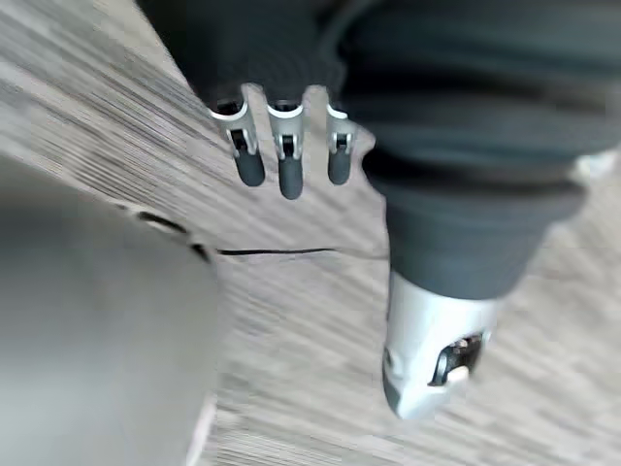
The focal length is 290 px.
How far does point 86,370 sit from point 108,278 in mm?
39

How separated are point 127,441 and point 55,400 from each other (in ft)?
0.134

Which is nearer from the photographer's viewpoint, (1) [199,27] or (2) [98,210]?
(1) [199,27]

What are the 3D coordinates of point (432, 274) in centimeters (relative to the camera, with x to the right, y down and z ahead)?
(3.0, 0.9, 7.6)

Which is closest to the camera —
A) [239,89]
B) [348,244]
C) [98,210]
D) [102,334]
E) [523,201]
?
[523,201]

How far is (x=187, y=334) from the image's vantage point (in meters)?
0.175

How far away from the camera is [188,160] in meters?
0.538

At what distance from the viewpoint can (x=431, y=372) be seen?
94 mm

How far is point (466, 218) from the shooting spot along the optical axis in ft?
0.206

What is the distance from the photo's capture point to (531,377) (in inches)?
35.45

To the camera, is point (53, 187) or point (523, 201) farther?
point (53, 187)

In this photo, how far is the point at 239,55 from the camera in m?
0.072

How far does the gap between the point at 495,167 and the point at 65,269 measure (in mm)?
148

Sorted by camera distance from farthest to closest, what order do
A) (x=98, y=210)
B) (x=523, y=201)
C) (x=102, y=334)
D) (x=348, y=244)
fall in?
1. (x=348, y=244)
2. (x=98, y=210)
3. (x=102, y=334)
4. (x=523, y=201)

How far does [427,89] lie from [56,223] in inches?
5.84

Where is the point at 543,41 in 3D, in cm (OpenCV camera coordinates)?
(3.5, -3.1, 4.5)

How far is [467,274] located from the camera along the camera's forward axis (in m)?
0.070

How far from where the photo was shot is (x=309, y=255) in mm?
651

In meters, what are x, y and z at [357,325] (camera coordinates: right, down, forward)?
(0.095, 0.206, 0.709)

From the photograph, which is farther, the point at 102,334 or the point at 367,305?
the point at 367,305

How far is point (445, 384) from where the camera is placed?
0.325 feet

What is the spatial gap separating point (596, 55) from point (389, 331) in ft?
0.269
